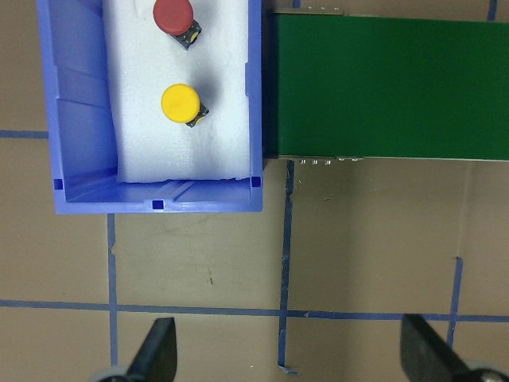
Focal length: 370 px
- Across and up/down, how far is the yellow cap @ (180, 99) from where the TCP is pointing? A rough figure will do.
- Left by 9 centimetres, up by 13 centimetres.
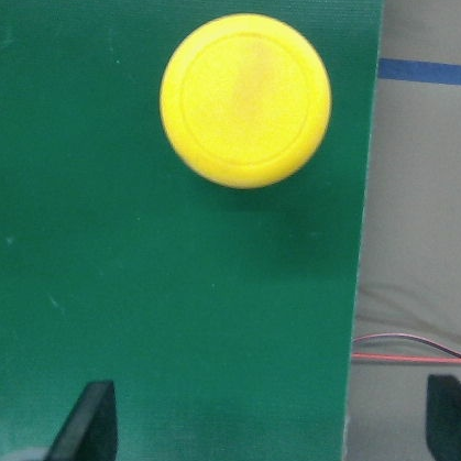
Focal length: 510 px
- Across and up/down, how far is the yellow button @ (245, 86) from where the TCP is pointing? A rough figure will do.
- Left by 1 centimetre, up by 9 centimetres.
